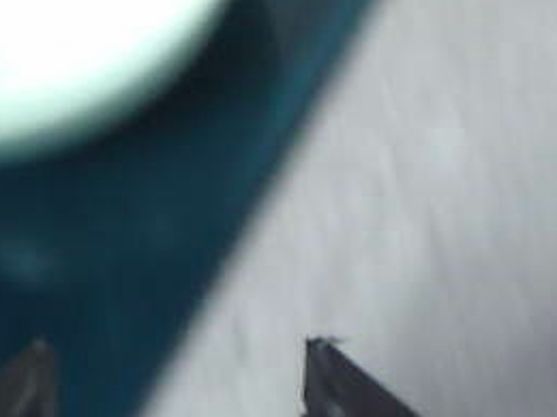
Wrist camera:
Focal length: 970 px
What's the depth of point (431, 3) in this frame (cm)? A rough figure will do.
26 cm.
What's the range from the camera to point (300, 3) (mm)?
262 mm.
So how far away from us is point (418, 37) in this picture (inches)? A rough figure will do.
10 in.
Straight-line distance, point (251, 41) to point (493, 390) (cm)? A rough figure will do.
11 cm.
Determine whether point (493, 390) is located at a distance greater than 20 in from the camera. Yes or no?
No.
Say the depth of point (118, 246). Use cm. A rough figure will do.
24 cm.
